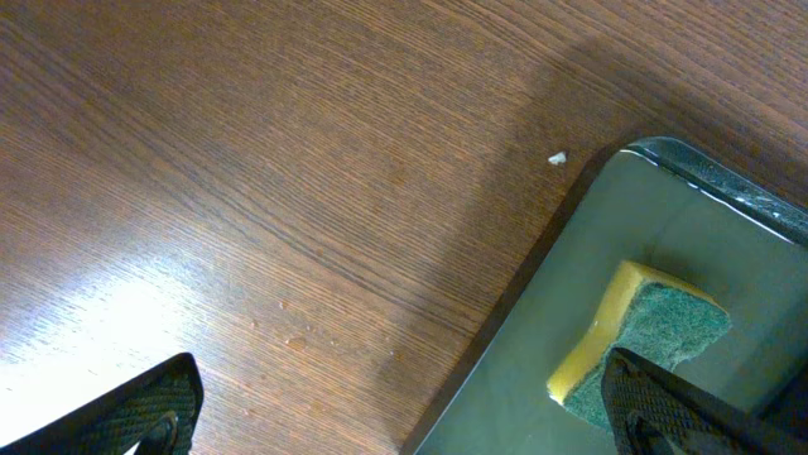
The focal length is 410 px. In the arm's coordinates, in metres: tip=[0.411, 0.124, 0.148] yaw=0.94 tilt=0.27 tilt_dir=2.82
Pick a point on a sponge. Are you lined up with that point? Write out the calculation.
Sponge: at (660, 320)
Going straight down, the gripper lands at: (425, 232)
Offset right in the image ≈ 0.128 m
Offset up in the image ≈ -0.038 m
Image right, in the arm's axes = (cos(yaw), sin(yaw)) = (cos(0.94), sin(0.94)) = (0.590, 0.808)
Image up, in the arm's axes = (-sin(yaw), cos(yaw)) = (-0.808, 0.590)
Move = offset right * image right + offset up * image up = 0.128 * (0.590, 0.808) + (-0.038) * (-0.808, 0.590) = (0.106, 0.081) m
Target = tip + move = (0.411, 0.124) + (0.106, 0.081) = (0.517, 0.205) m
Distance to move = sqrt(0.106^2 + 0.081^2) = 0.133 m
Lined up (within 0.02 m)? 0.133 >= 0.02, so no
